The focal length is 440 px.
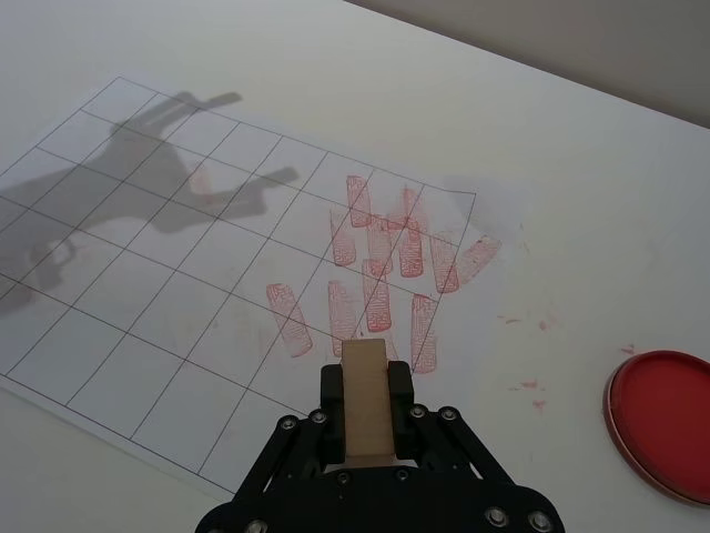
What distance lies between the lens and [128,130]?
0.870ft

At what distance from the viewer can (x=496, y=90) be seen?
0.303 meters

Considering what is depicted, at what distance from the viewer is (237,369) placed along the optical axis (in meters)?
0.198

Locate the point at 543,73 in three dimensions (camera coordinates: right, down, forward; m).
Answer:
(0.137, -0.142, 0.319)

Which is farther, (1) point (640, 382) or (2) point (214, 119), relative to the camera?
(2) point (214, 119)

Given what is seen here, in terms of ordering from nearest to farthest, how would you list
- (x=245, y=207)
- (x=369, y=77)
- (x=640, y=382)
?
(x=640, y=382) → (x=245, y=207) → (x=369, y=77)

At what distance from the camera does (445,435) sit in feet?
0.463

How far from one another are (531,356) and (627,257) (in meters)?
0.088

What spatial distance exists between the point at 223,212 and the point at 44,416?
0.124 metres

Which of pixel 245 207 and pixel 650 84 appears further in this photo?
pixel 650 84

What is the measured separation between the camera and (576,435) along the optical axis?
7.43 inches

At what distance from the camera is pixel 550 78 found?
317 millimetres

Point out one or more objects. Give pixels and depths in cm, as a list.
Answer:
- stamp (366, 392): 15.8 cm
- gridded paper (168, 289): 21.7 cm

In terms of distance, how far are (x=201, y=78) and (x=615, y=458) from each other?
0.318 meters

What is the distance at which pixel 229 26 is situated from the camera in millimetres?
322

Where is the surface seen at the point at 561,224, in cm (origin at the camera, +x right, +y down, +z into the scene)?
(11.6, -2.4, 24.6)

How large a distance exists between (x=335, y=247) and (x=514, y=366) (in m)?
0.106

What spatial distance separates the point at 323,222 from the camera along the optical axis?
0.237 meters
